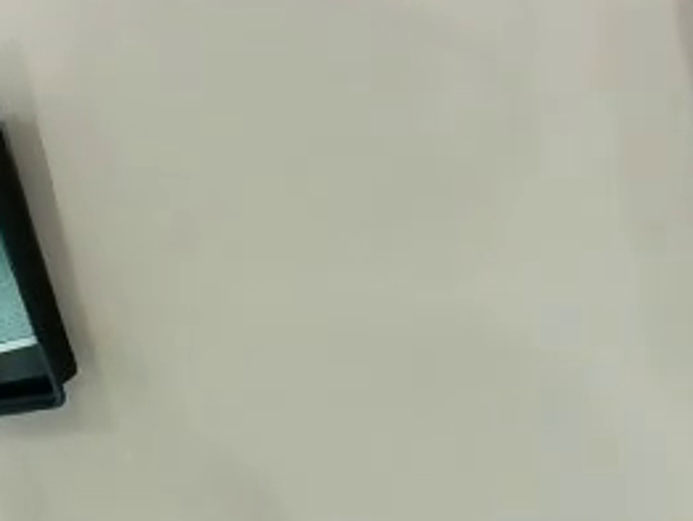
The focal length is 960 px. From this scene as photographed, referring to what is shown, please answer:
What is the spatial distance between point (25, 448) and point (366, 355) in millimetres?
269

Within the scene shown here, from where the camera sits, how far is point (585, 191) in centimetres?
36.0

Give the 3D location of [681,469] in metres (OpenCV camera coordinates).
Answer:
(0.135, 0.080, 0.357)

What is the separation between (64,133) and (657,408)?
33.5 cm

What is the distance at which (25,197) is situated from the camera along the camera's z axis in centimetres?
51.9

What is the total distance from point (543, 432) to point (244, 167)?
0.597 ft

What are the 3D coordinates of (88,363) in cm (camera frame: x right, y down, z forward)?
(-14.7, 5.7, 52.4)

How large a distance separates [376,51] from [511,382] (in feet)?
0.490

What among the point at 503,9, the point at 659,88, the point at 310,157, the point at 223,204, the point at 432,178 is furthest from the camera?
the point at 223,204

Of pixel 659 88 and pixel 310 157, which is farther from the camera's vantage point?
pixel 310 157

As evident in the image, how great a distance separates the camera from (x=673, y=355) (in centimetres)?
35.2

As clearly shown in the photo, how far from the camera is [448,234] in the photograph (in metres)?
0.394

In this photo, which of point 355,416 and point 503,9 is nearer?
point 503,9

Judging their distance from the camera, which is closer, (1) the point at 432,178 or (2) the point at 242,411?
(1) the point at 432,178

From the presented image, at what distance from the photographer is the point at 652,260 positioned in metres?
0.351

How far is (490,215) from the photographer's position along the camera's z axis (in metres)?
0.383

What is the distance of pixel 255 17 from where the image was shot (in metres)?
0.422

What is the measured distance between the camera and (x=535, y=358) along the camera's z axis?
38.3 centimetres

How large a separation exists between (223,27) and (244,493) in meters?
0.235

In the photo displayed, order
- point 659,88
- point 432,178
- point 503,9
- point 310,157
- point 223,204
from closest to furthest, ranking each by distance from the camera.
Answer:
1. point 659,88
2. point 503,9
3. point 432,178
4. point 310,157
5. point 223,204

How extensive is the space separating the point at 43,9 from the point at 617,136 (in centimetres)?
31.4

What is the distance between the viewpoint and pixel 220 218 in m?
0.453

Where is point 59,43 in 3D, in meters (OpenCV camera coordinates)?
(-0.152, -0.121, 0.488)
